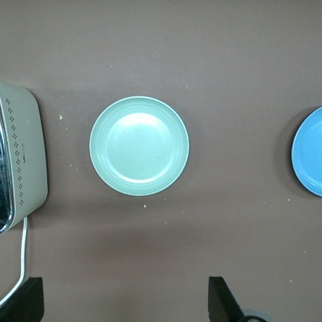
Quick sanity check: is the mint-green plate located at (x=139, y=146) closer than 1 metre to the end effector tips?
Yes.

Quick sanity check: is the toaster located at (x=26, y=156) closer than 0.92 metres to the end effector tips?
Yes.

